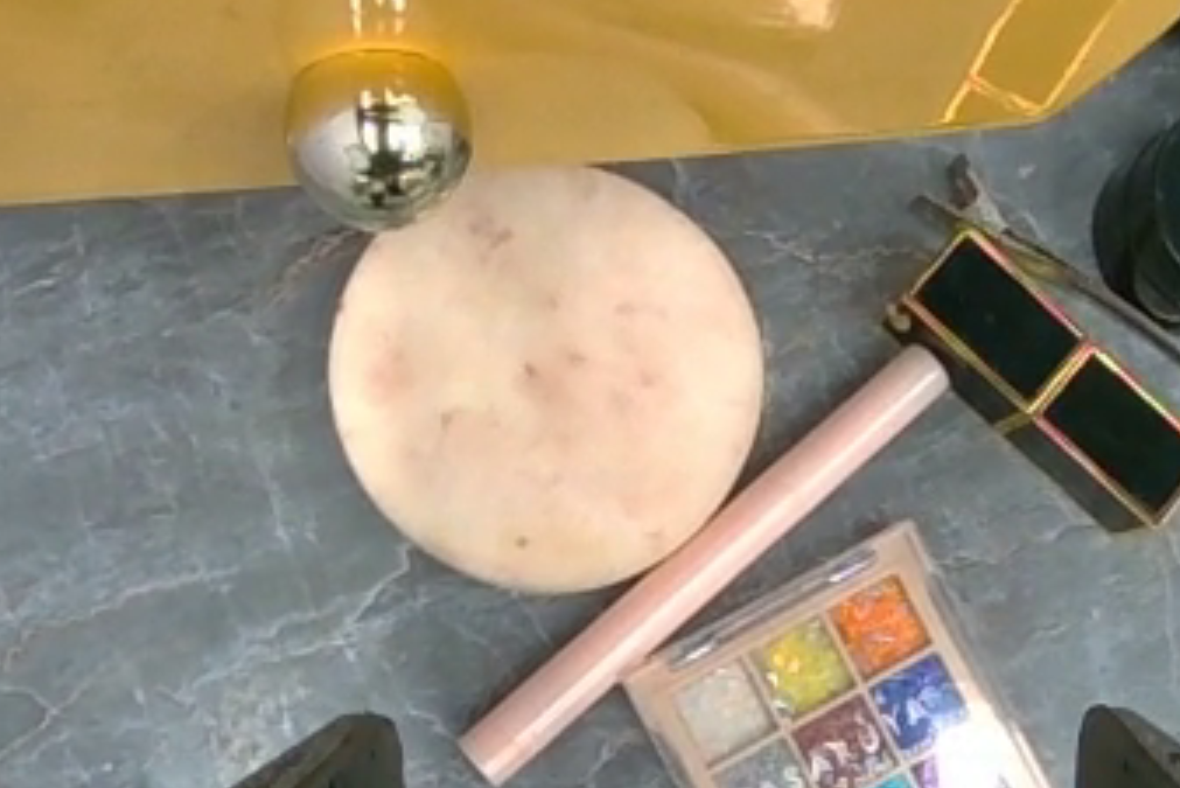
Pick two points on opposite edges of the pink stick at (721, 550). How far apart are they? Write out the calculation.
Actual span ≈ 12.8 cm
Edges: (478, 763), (937, 362)
Apparent span = √((937 - 478)² + (763 - 362)²) = 609 px
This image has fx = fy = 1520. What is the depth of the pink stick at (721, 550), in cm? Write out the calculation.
Depth = focal length × actual span / apparent span = 1520 × 12.8 / 609 = 31.9 cm
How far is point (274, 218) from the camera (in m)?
0.317
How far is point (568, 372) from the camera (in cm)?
31.1
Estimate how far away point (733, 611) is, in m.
0.324
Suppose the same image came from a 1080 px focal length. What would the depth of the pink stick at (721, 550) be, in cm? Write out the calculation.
Depth = focal length × actual span / apparent span = 1080 × 12.8 / 609 = 22.7 cm
